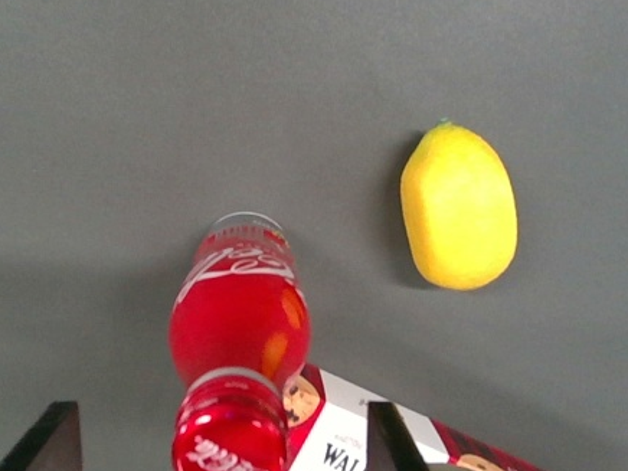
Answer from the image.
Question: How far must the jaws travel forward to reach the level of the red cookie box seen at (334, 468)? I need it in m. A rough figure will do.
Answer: 0.13 metres

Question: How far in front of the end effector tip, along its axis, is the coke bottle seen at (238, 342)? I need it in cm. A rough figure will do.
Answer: 2 centimetres

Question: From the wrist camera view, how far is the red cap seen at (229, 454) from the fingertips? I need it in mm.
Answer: 22 millimetres

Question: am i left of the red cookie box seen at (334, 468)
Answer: yep

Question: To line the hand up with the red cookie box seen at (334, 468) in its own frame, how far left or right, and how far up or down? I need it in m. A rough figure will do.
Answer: right 0.05 metres, down 0.09 metres

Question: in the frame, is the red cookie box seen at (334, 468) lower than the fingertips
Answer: yep

